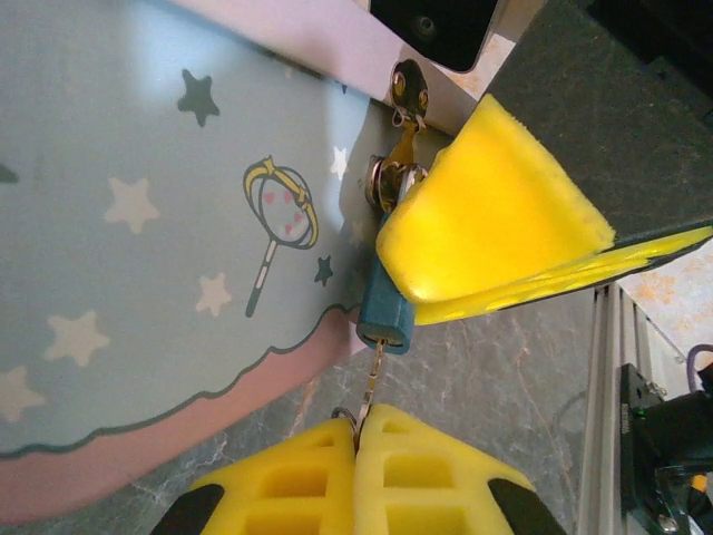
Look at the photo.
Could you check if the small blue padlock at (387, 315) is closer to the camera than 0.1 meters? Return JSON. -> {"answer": true}
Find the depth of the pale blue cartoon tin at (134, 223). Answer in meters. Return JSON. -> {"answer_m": 0.05}
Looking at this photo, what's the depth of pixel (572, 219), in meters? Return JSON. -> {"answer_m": 0.07}
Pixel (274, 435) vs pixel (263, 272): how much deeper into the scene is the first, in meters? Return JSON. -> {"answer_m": 0.12}
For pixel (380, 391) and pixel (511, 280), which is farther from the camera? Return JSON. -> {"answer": "pixel (380, 391)"}
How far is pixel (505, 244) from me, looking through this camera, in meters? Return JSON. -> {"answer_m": 0.08}
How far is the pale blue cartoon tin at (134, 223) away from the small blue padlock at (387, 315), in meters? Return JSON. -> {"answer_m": 0.05}
